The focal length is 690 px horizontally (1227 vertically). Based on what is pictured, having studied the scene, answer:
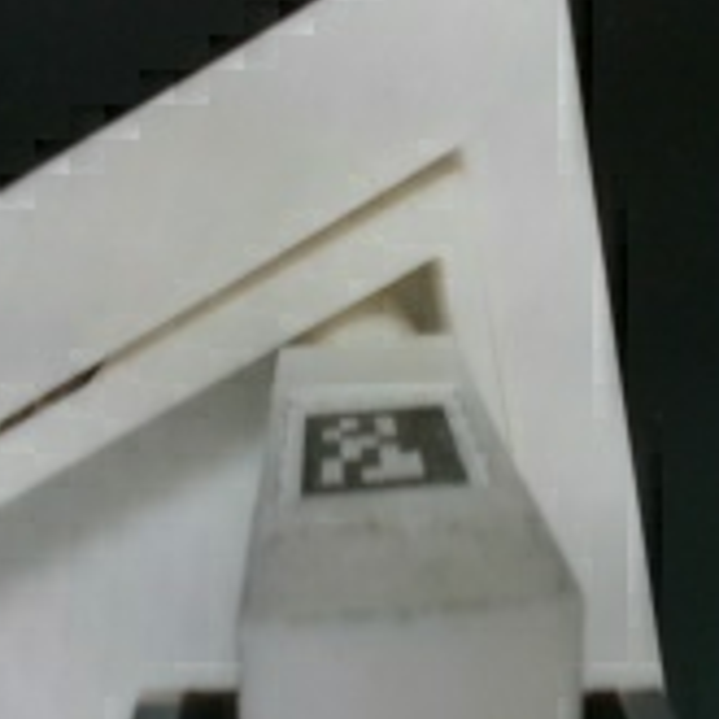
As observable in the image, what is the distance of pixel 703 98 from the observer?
14.5cm

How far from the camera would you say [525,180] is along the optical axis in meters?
0.117

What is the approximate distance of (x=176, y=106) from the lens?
4.45 inches

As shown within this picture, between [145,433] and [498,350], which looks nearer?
[498,350]

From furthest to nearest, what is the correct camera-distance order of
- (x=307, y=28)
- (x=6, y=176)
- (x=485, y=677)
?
(x=6, y=176) → (x=307, y=28) → (x=485, y=677)

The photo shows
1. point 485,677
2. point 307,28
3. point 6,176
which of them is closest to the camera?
point 485,677

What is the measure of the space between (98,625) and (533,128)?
0.360 feet

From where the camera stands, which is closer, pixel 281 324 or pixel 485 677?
pixel 485 677

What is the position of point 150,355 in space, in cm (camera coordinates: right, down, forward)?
(-3.6, 0.0, 11.8)

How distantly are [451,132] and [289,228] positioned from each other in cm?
2.9

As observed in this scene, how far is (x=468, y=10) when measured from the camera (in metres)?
0.113

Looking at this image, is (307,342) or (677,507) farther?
(677,507)

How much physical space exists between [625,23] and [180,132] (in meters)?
0.090

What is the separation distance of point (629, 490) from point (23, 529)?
125mm

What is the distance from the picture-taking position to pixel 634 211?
0.147 meters

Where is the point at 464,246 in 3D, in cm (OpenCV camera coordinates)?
(1.8, -1.1, 11.8)

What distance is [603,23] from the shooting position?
0.466 ft

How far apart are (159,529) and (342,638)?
103mm

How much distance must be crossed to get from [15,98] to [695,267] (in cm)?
14.3

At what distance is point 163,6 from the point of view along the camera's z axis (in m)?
0.138

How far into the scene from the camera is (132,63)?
13.9 centimetres

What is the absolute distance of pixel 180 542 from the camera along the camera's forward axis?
0.496 feet

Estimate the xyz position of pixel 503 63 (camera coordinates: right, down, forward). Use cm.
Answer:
(2.4, -2.8, 11.5)
